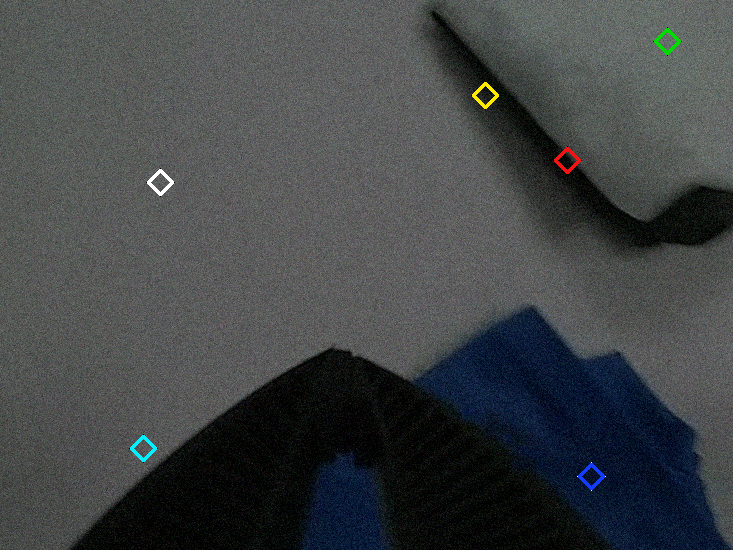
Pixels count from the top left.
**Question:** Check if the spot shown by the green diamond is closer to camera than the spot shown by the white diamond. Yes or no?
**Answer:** Yes.

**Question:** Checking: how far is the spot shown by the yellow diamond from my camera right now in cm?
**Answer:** About 31.2 cm.

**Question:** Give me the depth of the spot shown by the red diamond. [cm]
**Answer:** About 30.2 cm.

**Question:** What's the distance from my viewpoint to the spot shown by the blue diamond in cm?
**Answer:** About 26.9 cm.

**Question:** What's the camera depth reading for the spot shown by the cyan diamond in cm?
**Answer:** About 28.9 cm.

